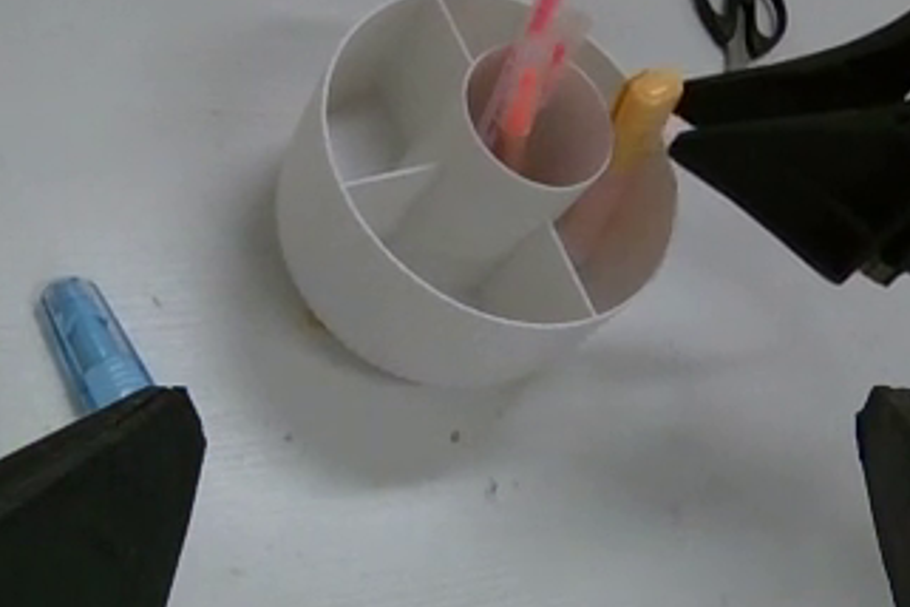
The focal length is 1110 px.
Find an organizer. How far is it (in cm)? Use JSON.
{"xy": [398, 216], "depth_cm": 42.4}
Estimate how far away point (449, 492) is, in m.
0.452
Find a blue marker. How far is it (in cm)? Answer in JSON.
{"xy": [94, 355], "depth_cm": 39.4}
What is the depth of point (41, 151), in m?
0.428
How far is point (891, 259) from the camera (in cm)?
40.7
